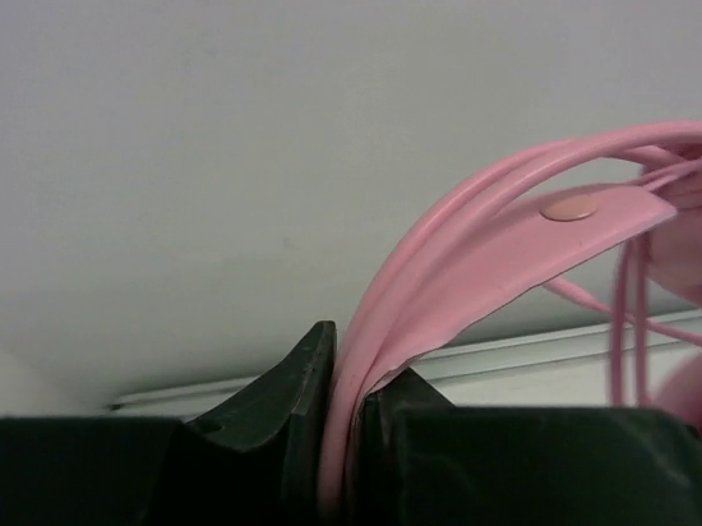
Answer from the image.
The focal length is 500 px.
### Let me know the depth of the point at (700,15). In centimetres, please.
~35.4 centimetres.

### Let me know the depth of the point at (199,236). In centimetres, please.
~49.2 centimetres.

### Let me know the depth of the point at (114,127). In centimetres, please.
~39.7 centimetres.

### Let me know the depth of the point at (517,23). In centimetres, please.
~35.3 centimetres.

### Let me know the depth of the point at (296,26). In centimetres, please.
~34.7 centimetres.

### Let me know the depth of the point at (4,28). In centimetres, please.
~33.7 centimetres.

